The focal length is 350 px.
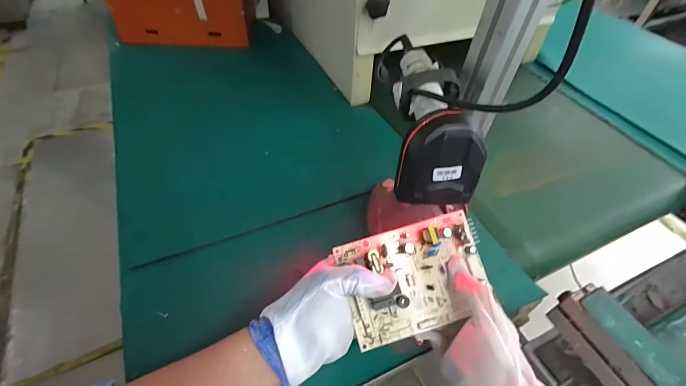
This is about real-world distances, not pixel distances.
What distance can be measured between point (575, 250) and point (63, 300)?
1.414 meters

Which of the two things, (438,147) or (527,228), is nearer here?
(438,147)

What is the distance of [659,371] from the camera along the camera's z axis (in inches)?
13.41

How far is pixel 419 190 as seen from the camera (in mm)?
311

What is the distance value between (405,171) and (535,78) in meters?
0.616

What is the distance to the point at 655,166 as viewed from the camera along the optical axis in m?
0.578

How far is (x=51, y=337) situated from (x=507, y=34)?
1.431 m

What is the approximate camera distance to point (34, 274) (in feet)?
3.584

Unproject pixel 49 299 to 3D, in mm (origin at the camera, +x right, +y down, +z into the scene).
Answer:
(-933, 340, 1100)

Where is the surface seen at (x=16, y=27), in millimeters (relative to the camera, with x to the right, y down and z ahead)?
(-1896, -959, 2006)

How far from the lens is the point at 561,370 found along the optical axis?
0.449m

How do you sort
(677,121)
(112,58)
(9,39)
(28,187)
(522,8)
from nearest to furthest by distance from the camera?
(522,8) → (677,121) → (112,58) → (28,187) → (9,39)

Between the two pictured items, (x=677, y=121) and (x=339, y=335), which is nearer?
(x=339, y=335)

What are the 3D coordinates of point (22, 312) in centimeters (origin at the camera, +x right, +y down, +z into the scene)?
(-99.1, 36.9, 106.8)

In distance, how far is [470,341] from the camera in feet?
0.984

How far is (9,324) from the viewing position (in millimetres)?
1027

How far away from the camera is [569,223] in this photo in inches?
19.59

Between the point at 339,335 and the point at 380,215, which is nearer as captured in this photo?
the point at 339,335

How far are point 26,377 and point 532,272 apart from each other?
137.0 cm

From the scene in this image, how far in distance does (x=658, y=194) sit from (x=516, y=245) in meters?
0.287

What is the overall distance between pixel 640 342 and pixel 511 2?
0.367 metres

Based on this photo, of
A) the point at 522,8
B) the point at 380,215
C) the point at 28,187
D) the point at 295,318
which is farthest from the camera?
the point at 28,187

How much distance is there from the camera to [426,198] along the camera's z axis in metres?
0.316
